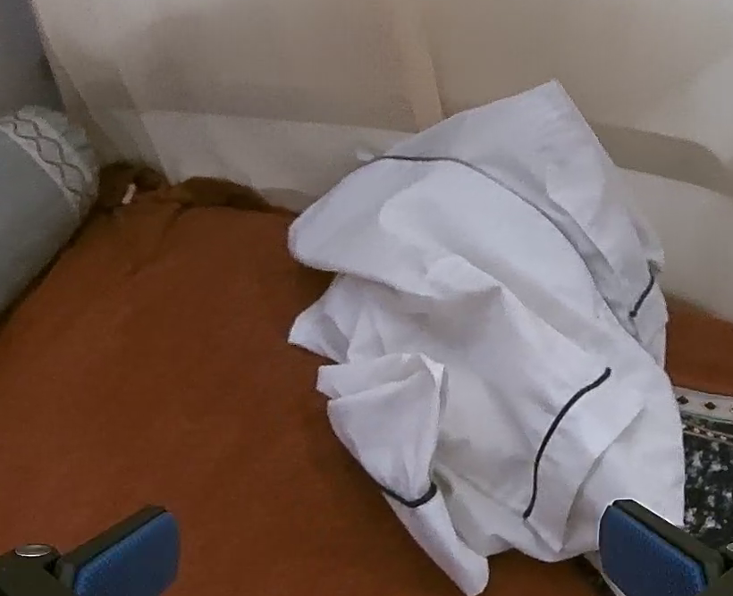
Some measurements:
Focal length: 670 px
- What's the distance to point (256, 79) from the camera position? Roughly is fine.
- 59 cm
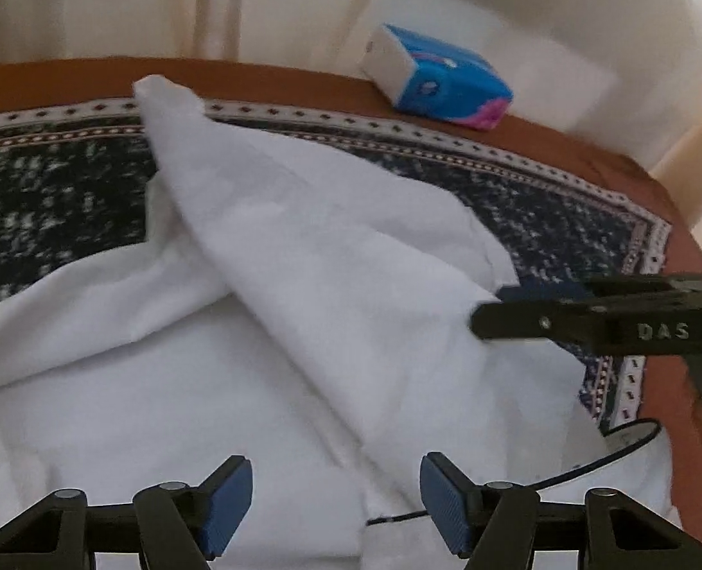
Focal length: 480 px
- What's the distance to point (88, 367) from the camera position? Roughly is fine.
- 19 cm
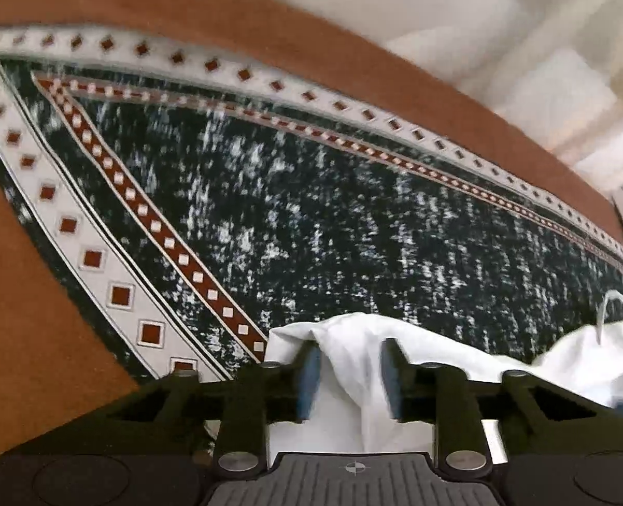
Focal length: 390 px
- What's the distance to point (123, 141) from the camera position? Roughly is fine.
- 16 cm
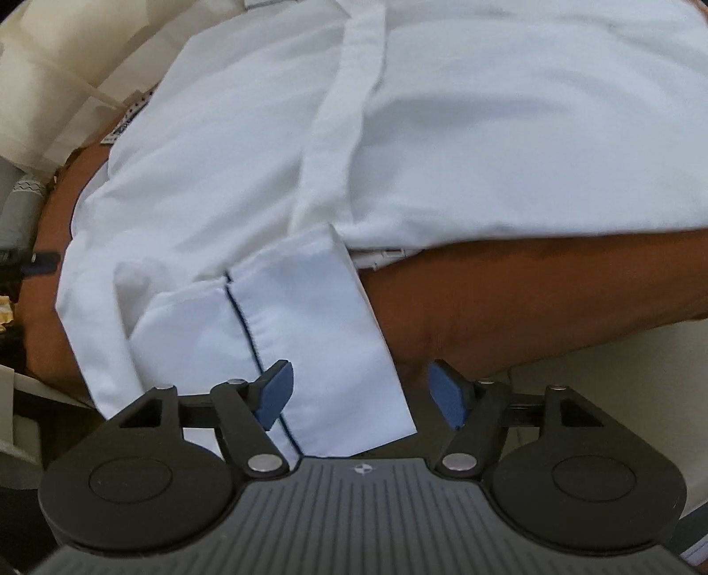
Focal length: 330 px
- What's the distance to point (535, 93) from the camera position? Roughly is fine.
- 14 cm
